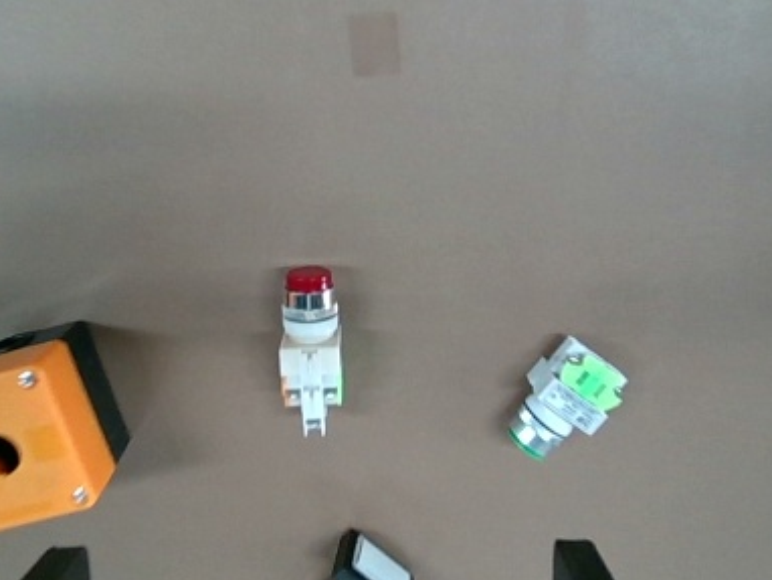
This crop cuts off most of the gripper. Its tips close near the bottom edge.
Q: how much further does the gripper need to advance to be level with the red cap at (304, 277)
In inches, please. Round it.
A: 9 in.
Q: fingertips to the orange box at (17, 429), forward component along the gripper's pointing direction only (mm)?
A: 198 mm.
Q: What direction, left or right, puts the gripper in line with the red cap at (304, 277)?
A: Left.
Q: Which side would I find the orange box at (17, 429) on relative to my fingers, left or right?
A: Left.
